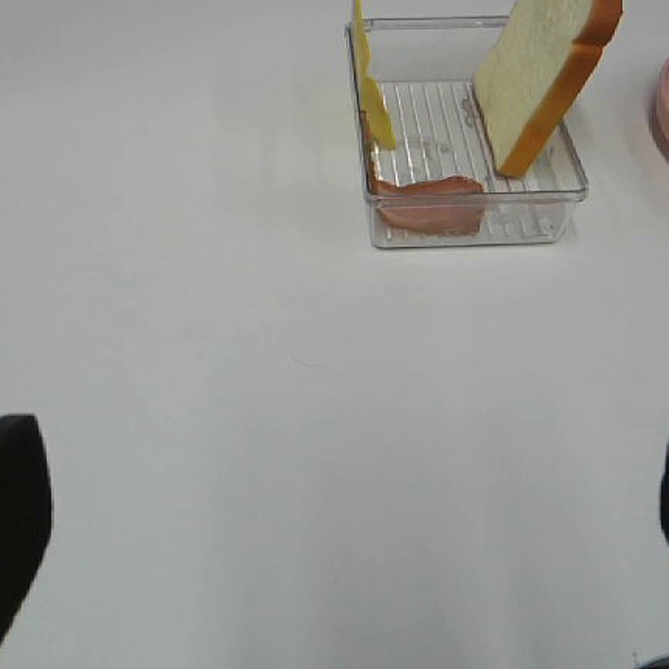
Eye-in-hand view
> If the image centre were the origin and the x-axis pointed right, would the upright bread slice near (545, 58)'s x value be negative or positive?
Positive
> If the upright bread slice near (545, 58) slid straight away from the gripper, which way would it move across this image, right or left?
Right
